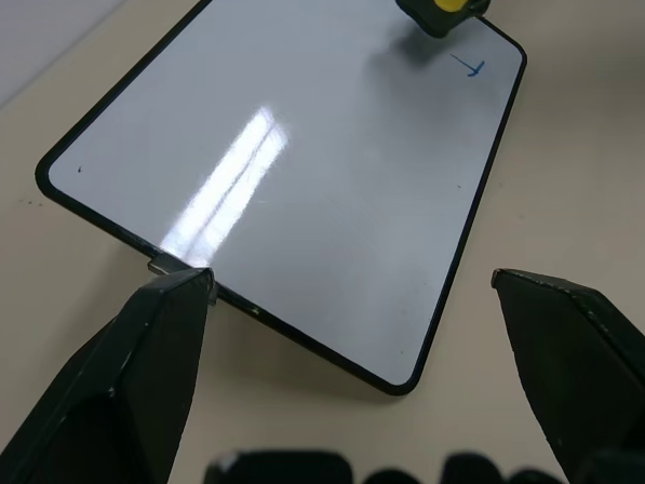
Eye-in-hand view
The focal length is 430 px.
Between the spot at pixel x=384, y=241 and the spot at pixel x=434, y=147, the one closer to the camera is the spot at pixel x=384, y=241.
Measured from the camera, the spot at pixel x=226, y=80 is 0.183 meters away.
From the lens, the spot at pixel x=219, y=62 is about 0.185 meters away.
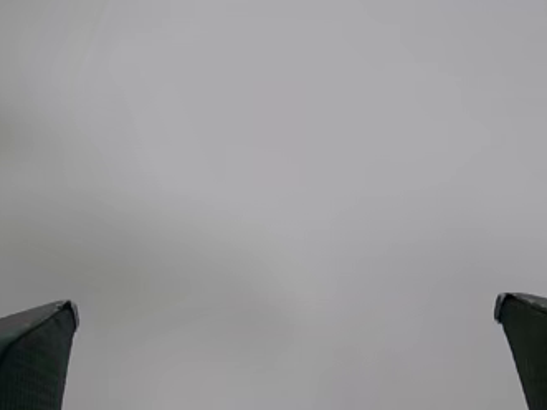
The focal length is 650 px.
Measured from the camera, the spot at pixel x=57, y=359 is 0.091 meters away.
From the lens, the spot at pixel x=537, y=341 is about 0.095 meters away.
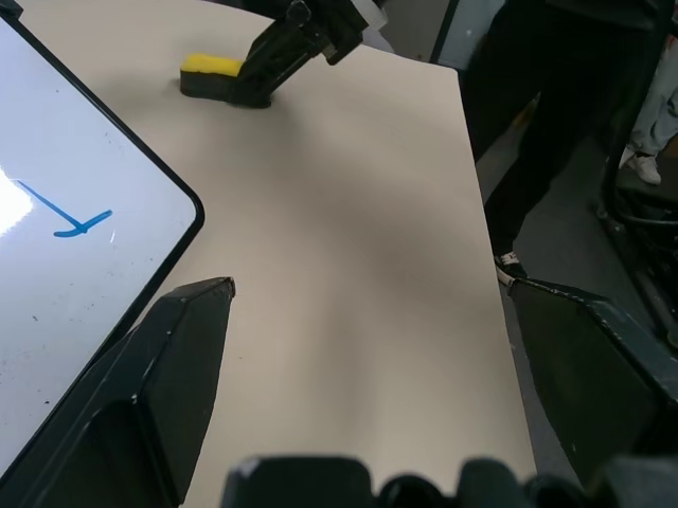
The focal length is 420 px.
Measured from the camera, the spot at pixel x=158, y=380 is 0.062 meters away.
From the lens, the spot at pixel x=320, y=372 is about 0.174 meters away.
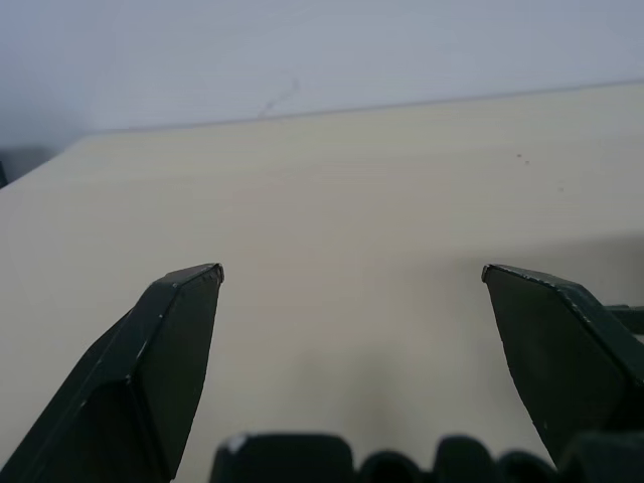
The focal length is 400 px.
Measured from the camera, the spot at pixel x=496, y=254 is 0.253 meters away.
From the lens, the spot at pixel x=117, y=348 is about 0.062 meters away.
